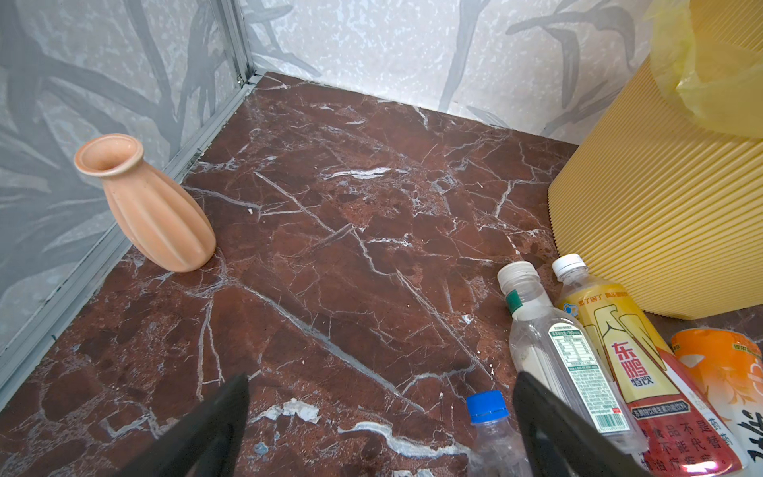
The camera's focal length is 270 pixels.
With a horizontal ruler's zero at the left edge of the photo, which has the smaller reading, the orange vase at (163, 221) or the blue-capped bottle at (496, 456)?
(A) the blue-capped bottle
(B) the orange vase
Answer: (B) the orange vase
If someone viewed this photo upside down, would the orange vase at (163, 221) look lower than the blue-capped bottle at (496, 456) to them?
(A) yes
(B) no
Answer: (A) yes
For the orange vase at (163, 221) to have a smaller x coordinate than the blue-capped bottle at (496, 456), which way must the x-axis increase across the image: right or left?
(A) right
(B) left
Answer: (A) right
If the image is read out row by row starting from the top, is the orange vase at (163, 221) reached before the blue-capped bottle at (496, 456)?
(A) yes
(B) no
Answer: (A) yes
After flipping this image so top swaps with bottom, is the yellow-and-red labelled bottle at (695, 446) on the left or right?
(A) right
(B) left
Answer: (A) right
Would you disagree or agree with calling it a mistake to say the yellow-and-red labelled bottle at (695, 446) is right of the gripper from the camera's view?
(A) agree
(B) disagree
Answer: (B) disagree
